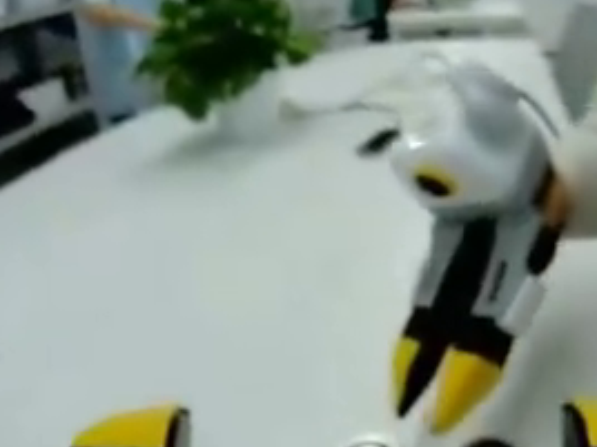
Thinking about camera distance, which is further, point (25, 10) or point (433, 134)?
point (25, 10)

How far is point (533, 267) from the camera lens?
0.759ft

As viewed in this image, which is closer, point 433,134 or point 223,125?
point 433,134

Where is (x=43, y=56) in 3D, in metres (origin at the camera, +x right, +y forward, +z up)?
(-1.648, 2.561, 1.000)

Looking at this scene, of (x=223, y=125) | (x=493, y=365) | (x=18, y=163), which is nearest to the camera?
(x=493, y=365)

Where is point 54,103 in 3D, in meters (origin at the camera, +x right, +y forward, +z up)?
(-1.399, 2.373, 0.640)

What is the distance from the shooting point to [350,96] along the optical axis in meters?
1.095

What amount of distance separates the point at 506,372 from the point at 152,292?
358 mm

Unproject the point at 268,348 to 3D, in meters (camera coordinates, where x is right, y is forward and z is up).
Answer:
(-0.027, 0.386, -0.104)

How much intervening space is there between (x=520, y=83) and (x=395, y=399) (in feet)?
3.193

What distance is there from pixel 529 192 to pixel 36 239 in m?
0.700

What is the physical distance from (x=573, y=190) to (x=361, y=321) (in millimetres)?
207

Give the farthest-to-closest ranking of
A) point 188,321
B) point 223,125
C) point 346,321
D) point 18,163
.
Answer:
1. point 18,163
2. point 223,125
3. point 188,321
4. point 346,321

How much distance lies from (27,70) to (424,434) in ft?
9.894

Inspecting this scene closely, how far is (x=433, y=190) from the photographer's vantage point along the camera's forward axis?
25.5cm

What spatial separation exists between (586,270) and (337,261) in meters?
0.248

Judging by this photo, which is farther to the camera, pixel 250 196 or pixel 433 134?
pixel 250 196

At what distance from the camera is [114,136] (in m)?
1.182

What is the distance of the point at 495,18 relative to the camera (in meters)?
2.896

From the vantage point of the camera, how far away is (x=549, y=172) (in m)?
0.254

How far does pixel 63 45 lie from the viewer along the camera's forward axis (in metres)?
2.667

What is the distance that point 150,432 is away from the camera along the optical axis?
0.098 m

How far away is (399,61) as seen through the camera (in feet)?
4.750
